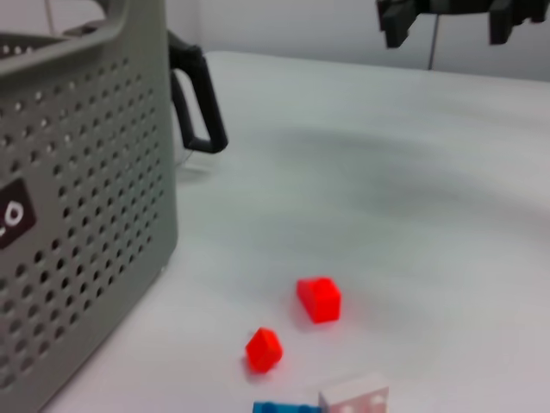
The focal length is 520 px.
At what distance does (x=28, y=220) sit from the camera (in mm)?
204

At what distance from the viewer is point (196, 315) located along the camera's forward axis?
0.306 meters

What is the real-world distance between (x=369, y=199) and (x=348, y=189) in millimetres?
24

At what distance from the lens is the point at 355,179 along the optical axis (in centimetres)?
46.9

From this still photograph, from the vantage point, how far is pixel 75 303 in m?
0.240

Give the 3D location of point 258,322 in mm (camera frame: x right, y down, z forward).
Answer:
(-10, 66, 301)

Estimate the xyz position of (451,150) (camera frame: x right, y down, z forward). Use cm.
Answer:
(17.6, -5.6, 52.9)

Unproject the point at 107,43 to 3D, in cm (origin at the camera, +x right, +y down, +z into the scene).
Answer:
(-7.4, -7.2, 23.4)

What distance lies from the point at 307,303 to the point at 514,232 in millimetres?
181

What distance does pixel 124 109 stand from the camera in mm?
256

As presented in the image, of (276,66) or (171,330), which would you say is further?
(276,66)

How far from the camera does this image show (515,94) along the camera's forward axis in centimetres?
69.9

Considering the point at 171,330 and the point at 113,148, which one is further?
the point at 171,330

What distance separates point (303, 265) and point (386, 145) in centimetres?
23.7

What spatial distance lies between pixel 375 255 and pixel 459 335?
84 millimetres

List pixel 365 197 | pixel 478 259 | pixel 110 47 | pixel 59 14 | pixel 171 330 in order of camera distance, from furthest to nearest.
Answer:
pixel 59 14 > pixel 365 197 > pixel 478 259 > pixel 171 330 > pixel 110 47

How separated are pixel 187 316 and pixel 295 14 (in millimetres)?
691

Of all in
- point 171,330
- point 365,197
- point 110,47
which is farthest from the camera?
point 365,197

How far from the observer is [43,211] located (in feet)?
0.693

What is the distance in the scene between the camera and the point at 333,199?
43.5 cm

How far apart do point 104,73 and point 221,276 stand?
0.152m

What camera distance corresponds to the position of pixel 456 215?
0.411 metres
